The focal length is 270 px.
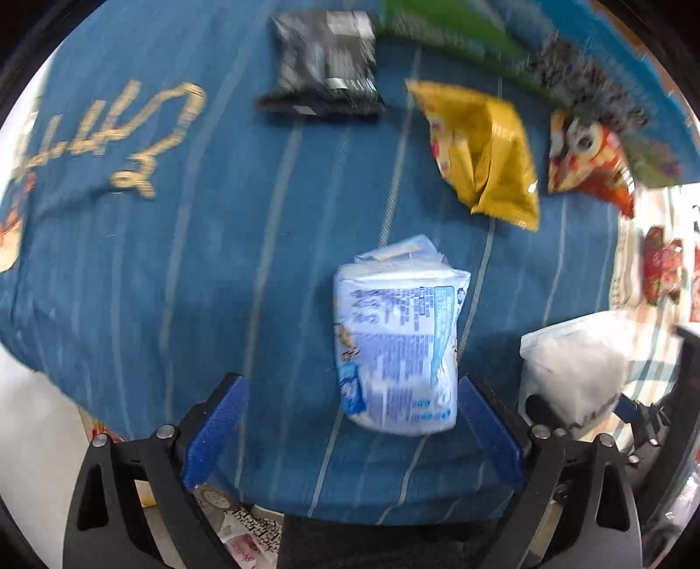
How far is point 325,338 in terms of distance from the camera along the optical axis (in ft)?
0.437

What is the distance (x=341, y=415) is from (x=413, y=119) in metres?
0.169

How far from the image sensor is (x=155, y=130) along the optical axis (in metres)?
0.114

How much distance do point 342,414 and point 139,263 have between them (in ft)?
0.503

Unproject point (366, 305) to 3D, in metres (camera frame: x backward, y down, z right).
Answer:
(-0.128, 0.004, 0.007)

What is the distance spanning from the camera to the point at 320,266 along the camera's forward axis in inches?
5.03

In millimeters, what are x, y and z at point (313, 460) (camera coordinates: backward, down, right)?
(-145, 102, -24)

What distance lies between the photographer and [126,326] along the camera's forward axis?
0.130 metres

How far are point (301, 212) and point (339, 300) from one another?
0.046 metres

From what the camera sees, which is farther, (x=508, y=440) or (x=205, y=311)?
(x=205, y=311)

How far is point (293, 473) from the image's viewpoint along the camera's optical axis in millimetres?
148

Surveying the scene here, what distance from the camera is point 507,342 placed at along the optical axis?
13.4 centimetres

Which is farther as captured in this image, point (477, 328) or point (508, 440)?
point (477, 328)

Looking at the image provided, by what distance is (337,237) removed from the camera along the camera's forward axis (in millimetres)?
126

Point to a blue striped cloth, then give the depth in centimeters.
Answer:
[197, 272], 12.7 centimeters

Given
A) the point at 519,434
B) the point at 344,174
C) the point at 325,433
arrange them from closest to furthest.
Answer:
1. the point at 519,434
2. the point at 344,174
3. the point at 325,433

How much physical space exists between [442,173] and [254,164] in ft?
0.321

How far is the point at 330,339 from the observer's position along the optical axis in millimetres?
134
